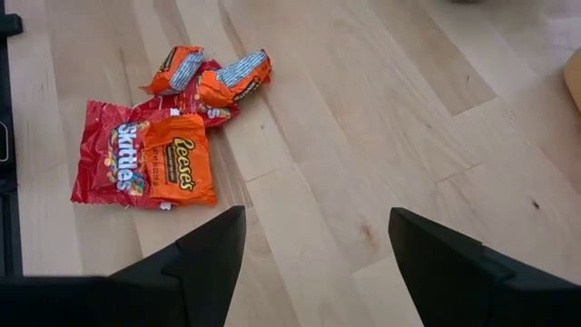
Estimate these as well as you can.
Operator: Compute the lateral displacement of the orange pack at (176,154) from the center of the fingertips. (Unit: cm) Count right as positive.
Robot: -10.3
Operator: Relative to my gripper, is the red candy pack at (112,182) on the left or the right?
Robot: left
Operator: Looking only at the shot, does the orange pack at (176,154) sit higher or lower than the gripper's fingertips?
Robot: higher
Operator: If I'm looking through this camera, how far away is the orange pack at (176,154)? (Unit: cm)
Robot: 22.9
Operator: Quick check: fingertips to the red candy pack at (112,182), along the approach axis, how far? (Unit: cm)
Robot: 11.1
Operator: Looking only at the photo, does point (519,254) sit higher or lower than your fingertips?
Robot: lower
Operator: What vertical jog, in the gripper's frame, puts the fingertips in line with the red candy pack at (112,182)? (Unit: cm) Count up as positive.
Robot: -3.6
